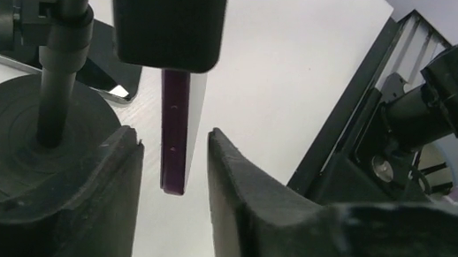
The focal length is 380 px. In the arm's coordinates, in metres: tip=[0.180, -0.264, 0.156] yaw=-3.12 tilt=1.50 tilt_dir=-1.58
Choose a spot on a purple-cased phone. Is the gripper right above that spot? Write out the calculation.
Purple-cased phone: at (183, 85)
Where the gripper would land: (85, 226)
Offset right in the picture ≈ -0.015 m (measured parallel to the ground, though from here the point appears right of the landing spot)
Offset up in the picture ≈ -0.012 m (measured parallel to the ground, though from here the point appears above the landing spot)
Picture right, in the arm's axes = (cos(yaw), sin(yaw)) = (cos(-3.12), sin(-3.12)) = (-1.000, -0.022)
Picture up, in the arm's axes = (-sin(yaw), cos(yaw)) = (0.022, -1.000)
Move = offset right × picture right + offset up × picture up = -0.015 × (-1.000, -0.022) + (-0.012) × (0.022, -1.000) = (0.015, 0.012) m
New position = tip + move = (0.180, -0.264) + (0.015, 0.012) = (0.195, -0.252) m
Length of the move = √(0.015² + 0.012²) = 0.019 m
Lined up (within 0.02 m)? 0.019 < 0.02, so yes
